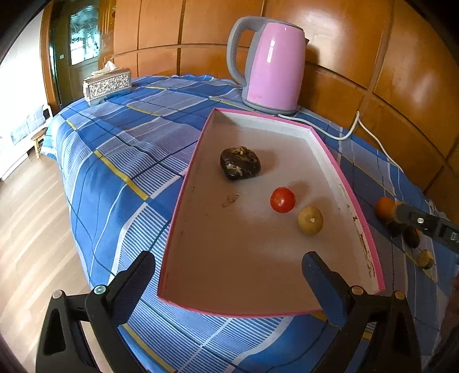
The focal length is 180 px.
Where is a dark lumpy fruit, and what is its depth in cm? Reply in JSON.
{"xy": [240, 162], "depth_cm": 19.0}
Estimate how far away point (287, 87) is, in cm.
33.0
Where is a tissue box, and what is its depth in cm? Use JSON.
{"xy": [107, 85], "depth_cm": 38.2}
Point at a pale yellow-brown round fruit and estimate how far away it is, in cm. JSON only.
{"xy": [310, 220], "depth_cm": 15.2}
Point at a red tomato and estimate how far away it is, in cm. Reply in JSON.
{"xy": [283, 200], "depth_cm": 16.3}
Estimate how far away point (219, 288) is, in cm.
12.4
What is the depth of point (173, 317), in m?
0.127
